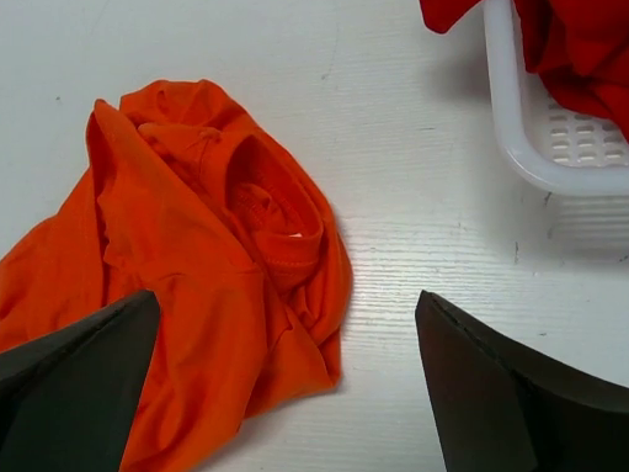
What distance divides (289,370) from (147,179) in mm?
174

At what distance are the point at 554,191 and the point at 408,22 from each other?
22.0 centimetres

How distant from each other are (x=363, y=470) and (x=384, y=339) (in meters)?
0.086

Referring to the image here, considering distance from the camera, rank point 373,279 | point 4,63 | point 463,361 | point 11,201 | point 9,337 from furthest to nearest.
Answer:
point 4,63, point 11,201, point 9,337, point 373,279, point 463,361

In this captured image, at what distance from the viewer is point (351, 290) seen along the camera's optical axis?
345mm

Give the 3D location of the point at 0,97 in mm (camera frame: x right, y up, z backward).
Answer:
(-319, 140, -484)

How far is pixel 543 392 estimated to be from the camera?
0.075m

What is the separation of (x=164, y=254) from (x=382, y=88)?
209mm

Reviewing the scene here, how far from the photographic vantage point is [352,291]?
345 mm

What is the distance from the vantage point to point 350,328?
33.8 cm

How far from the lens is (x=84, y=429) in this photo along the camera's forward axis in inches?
3.92

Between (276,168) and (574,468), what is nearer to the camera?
(574,468)

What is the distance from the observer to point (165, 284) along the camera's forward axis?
0.328 metres

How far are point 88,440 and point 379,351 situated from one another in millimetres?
249

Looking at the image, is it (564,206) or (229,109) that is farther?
(229,109)

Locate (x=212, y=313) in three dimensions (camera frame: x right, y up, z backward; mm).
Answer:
(-63, -48, -296)

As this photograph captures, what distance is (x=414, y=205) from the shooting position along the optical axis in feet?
1.148

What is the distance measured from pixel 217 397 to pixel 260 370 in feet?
0.120

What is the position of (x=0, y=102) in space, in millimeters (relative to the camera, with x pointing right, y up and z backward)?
(-318, 135, -482)

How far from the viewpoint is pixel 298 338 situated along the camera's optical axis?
0.297 meters

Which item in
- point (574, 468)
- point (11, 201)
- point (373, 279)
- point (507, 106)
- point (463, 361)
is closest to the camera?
point (574, 468)

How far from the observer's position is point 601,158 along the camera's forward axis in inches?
12.69

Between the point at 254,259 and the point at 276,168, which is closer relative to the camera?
the point at 254,259
